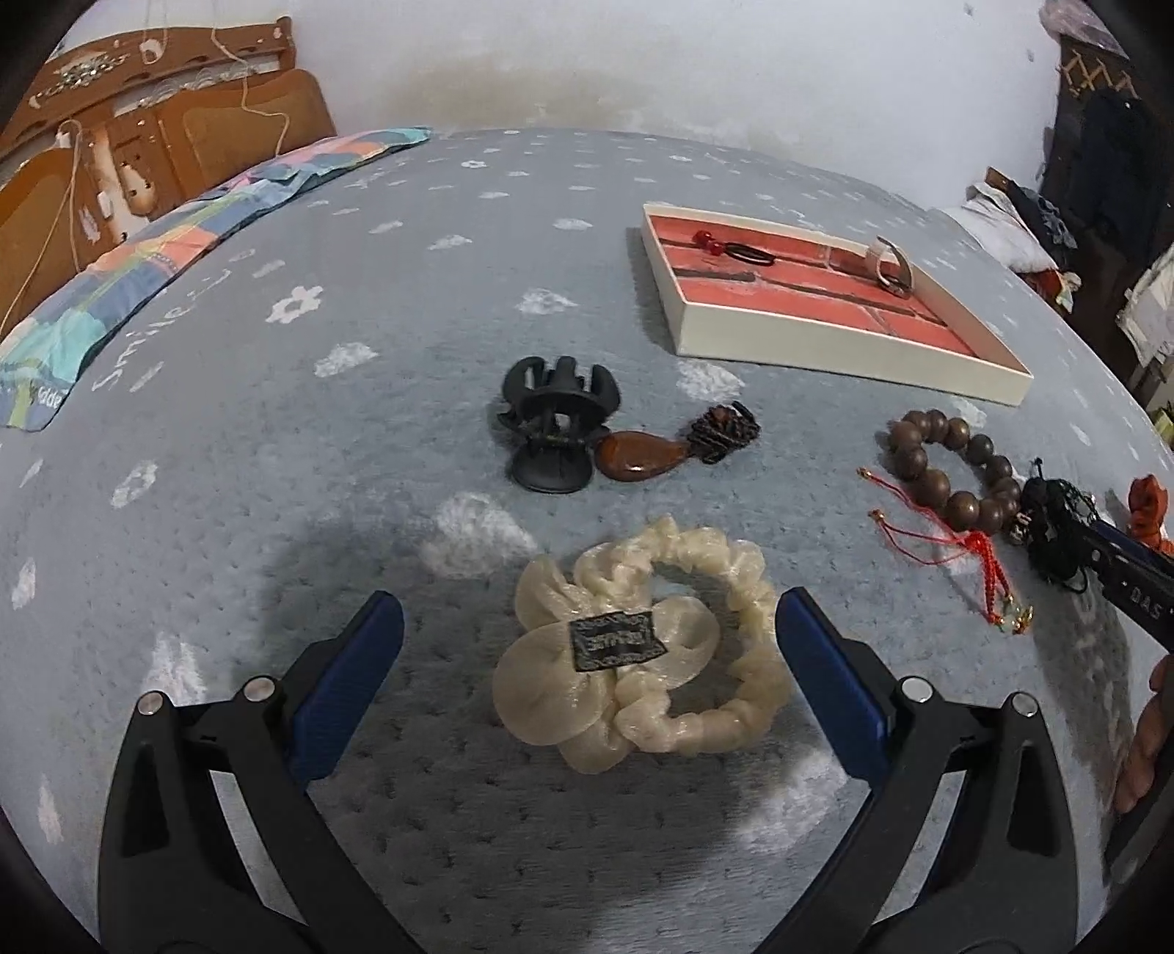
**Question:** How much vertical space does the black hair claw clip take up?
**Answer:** 34 mm

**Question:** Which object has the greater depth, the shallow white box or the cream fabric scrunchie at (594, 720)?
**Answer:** The shallow white box

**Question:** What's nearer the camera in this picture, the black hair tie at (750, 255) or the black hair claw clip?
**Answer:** The black hair claw clip

